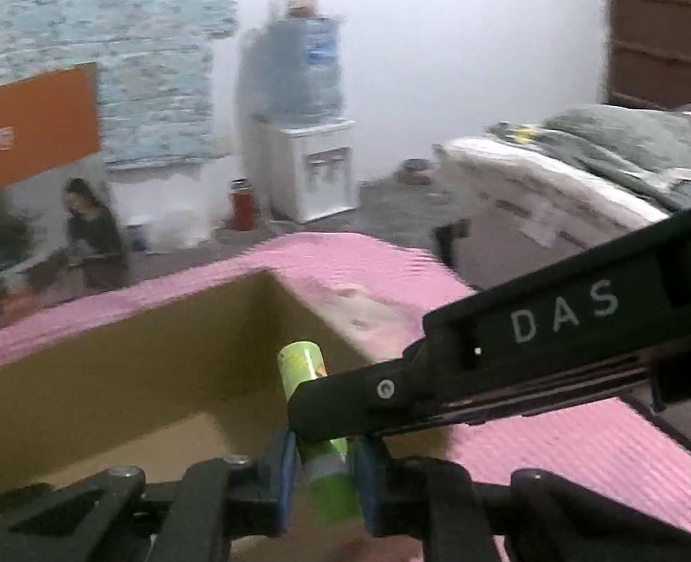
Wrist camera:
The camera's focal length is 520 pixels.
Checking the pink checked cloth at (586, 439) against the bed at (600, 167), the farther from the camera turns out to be the bed.
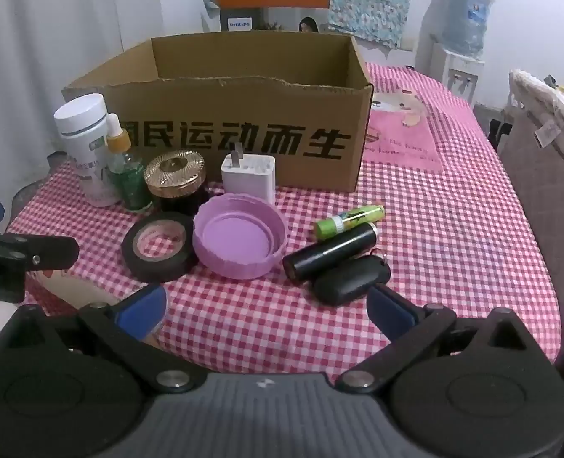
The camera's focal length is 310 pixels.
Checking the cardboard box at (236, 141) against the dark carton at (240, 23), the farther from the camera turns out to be the dark carton.
